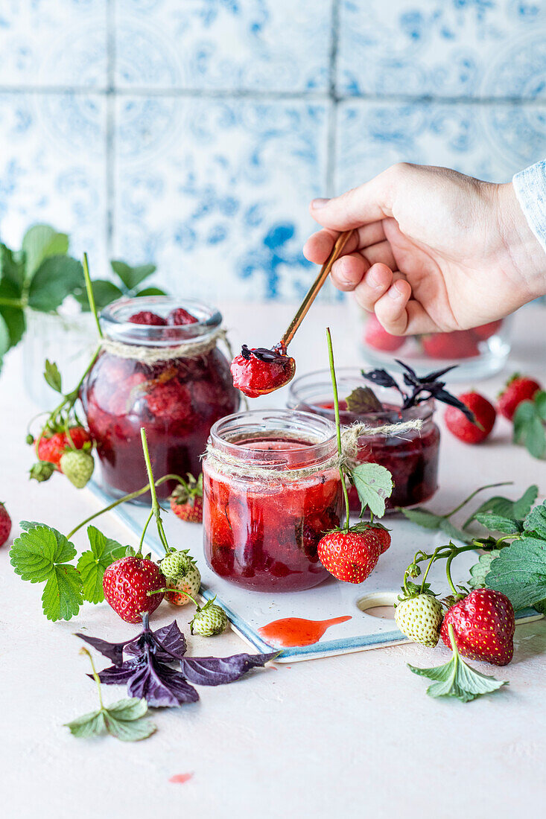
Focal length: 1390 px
Would a ruler show the strawberry with green stem seen at column 361, row 537 as wider than 90 mm? (Y/N)
Answer:
N
Compute the real length of the strawberry with green stem seen at column 361, row 537.
Answer:
127 mm
What is the length of the twine tied around jar seen at column 298, row 474 at its widest or tallest, whichever is longer?
Answer:
112 mm
Teleop here, how wide is the glass jar seen at column 155, row 392 so I can set the jaws?
Answer:
88 mm
Can you measure the copper spoon seen at column 314, row 289 to the strawberry with green stem seen at column 361, row 537?
Answer:
150 mm
Check whether the red strawberry seen at column 482, row 627 measures more than 15 mm from side to side. (Y/N)
Answer:
Y
